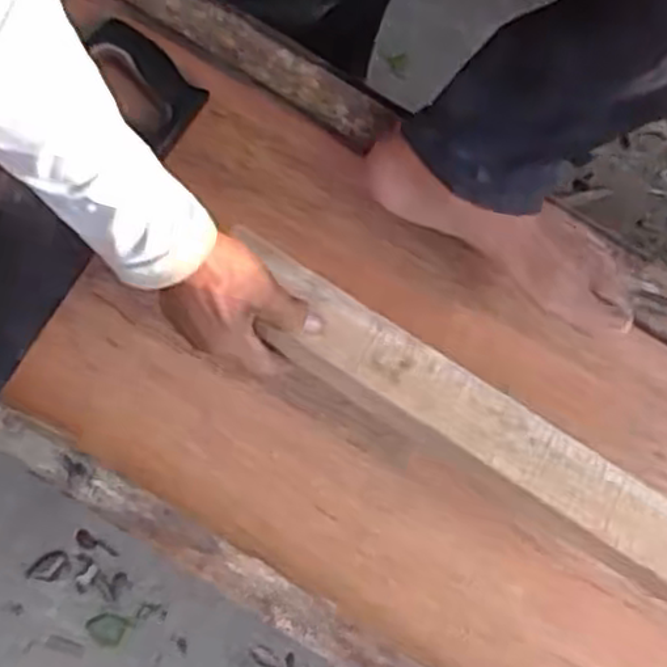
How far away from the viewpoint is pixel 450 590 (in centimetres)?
75.0

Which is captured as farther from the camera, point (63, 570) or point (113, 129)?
point (63, 570)

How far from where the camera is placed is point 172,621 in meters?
1.186

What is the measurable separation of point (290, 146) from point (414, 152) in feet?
0.518

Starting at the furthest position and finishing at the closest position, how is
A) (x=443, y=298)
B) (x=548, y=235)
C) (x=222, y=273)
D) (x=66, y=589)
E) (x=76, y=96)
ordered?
(x=66, y=589), (x=443, y=298), (x=548, y=235), (x=222, y=273), (x=76, y=96)

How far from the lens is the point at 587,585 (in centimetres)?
75.1

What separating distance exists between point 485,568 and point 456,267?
0.251 meters

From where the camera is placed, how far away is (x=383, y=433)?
30.05 inches

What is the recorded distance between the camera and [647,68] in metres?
0.536

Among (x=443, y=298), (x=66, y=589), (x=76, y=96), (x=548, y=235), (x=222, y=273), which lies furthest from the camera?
(x=66, y=589)

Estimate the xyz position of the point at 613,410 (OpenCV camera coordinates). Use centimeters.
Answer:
(24.2, 6.6, 77.5)

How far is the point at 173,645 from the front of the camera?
46.57 inches

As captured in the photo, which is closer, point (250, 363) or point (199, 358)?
point (250, 363)

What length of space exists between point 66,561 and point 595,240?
0.831 meters

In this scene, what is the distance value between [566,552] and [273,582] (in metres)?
0.245

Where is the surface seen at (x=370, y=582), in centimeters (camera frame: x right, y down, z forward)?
(3.0, 20.6, 75.2)

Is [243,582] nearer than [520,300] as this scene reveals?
Yes

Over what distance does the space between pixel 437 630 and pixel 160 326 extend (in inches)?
13.38

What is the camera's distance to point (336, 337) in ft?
2.132

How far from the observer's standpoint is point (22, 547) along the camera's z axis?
1.207 metres

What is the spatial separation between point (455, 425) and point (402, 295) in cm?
16.0

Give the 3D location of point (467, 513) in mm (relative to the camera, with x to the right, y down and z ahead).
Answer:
(112, 150, 755)

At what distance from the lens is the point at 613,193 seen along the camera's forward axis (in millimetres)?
1296
